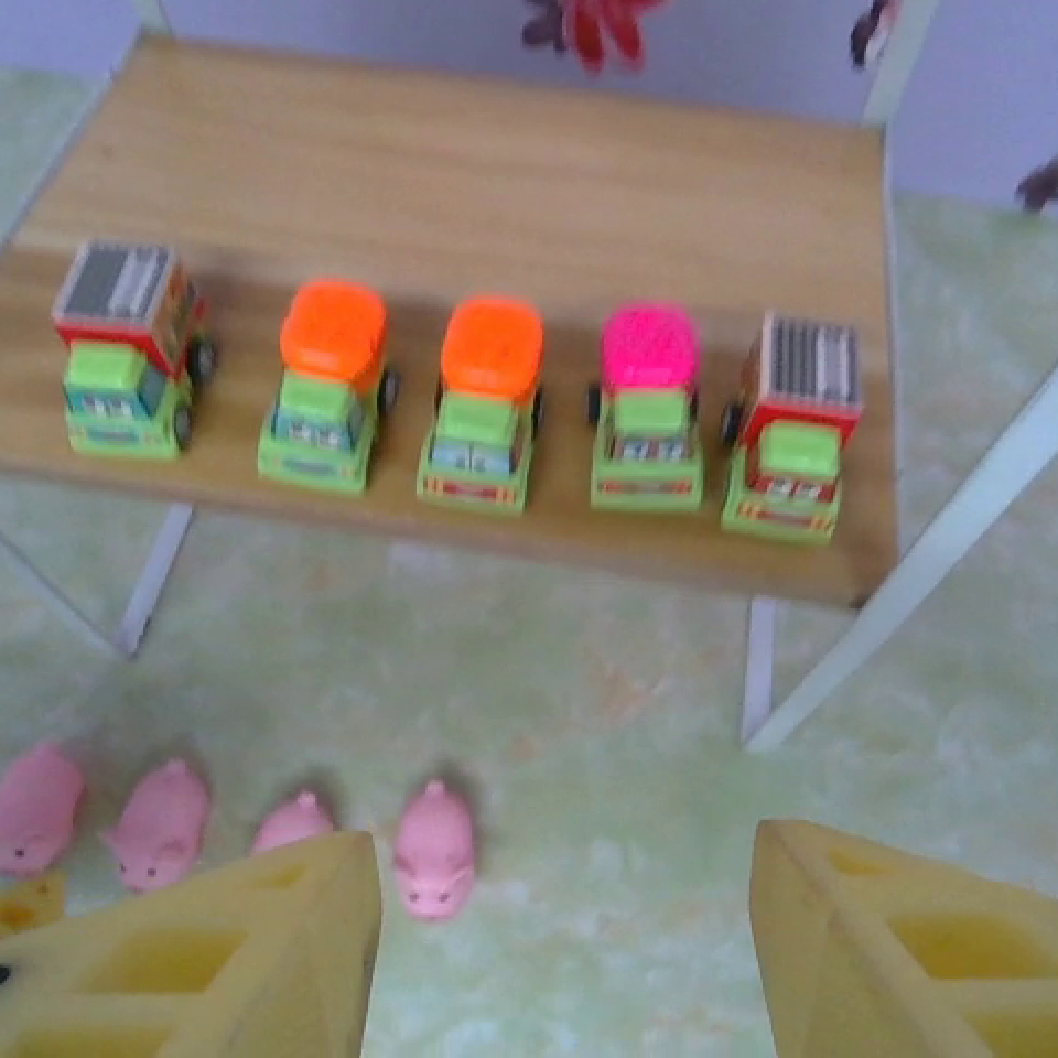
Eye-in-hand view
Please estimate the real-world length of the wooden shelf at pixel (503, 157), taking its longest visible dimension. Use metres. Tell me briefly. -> Measured along its longest side, the wooden shelf at pixel (503, 157) is about 0.289 m.
